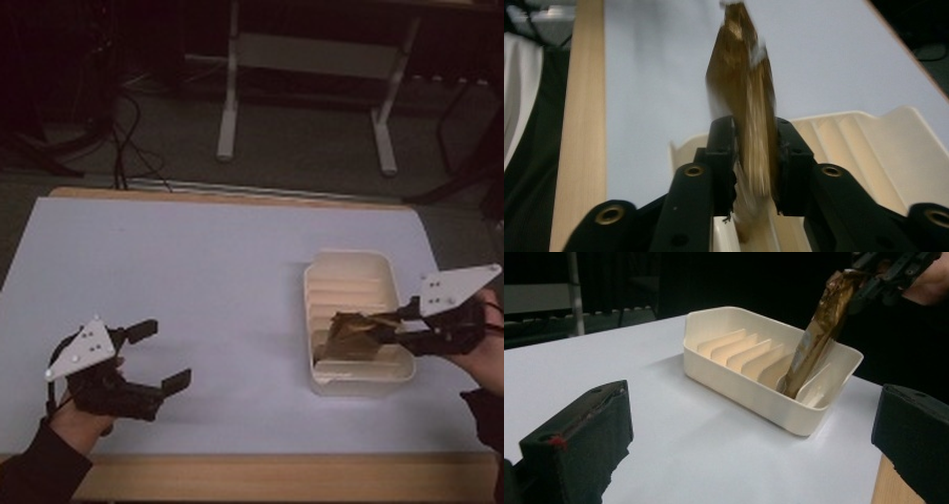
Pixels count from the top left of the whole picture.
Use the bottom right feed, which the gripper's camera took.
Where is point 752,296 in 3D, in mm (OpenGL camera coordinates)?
(98, 303, -991)

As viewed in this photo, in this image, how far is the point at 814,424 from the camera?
1.029 feet

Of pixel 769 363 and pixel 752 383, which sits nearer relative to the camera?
pixel 752 383

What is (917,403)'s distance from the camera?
0.07 m

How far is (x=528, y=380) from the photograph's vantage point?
33.3 centimetres

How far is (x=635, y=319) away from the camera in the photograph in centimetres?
230.2

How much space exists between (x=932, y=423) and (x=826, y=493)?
0.733ft

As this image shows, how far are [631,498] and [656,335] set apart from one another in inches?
14.58

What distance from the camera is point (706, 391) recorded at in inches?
15.17

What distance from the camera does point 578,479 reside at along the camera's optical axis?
6.1cm

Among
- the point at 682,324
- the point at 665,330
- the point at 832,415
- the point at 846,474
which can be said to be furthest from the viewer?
the point at 682,324

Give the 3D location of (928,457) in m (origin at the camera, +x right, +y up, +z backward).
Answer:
(0.054, -0.021, -0.069)

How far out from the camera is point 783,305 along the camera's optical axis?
34.36 inches

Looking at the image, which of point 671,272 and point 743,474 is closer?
point 743,474

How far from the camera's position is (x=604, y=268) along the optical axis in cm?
212.9

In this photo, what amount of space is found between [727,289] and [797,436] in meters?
0.91

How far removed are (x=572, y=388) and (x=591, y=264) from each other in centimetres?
210.7
